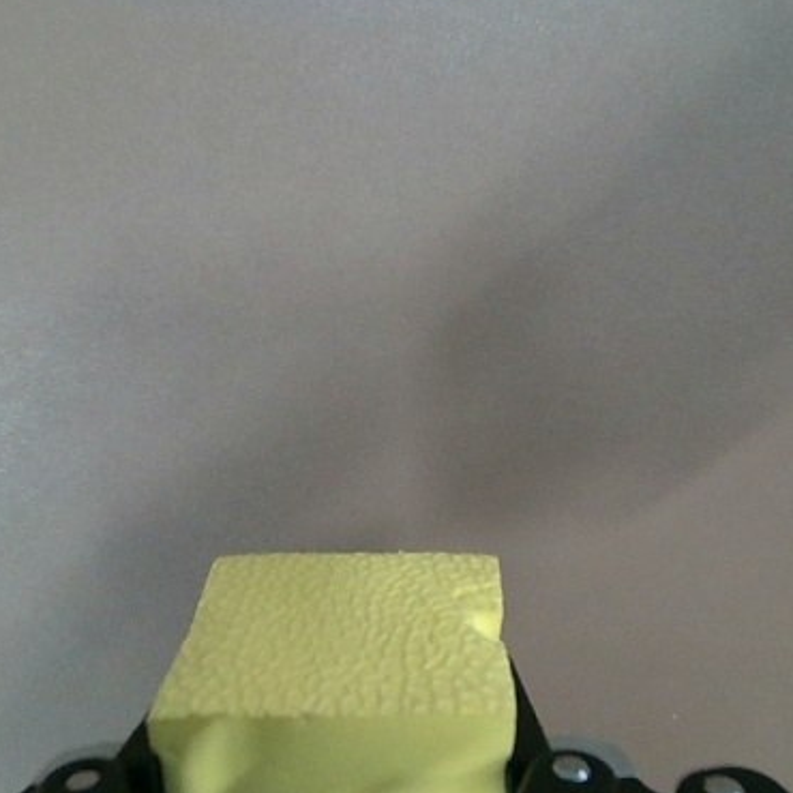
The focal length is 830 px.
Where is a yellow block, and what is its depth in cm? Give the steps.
Location: (335, 716)
Edges: (148, 725), (513, 725)
Size in the image = 513 - 148 = 365 px
True size: about 5.4 cm
Distance from the camera = focal length * true size / size in the image = 830 * 5.4 / 365 = 12.3 cm
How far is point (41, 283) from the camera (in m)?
0.243
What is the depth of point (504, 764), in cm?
12.2
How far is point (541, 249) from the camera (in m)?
0.242
